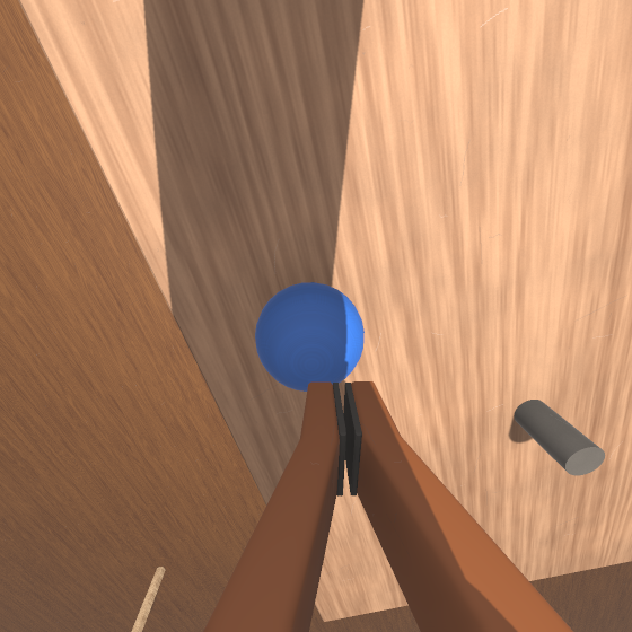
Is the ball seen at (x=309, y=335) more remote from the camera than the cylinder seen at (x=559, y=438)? no
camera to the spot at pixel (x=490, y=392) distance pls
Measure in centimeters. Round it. The depth is 20 centimeters.
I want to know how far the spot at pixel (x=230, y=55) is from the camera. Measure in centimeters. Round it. That's 12 centimeters.
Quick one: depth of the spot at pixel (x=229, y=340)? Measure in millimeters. It's 173 millimeters away.
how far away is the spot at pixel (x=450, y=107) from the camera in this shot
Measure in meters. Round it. It's 0.13 meters away.
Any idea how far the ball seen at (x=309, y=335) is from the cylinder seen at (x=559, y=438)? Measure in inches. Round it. Straight line: 7 inches.
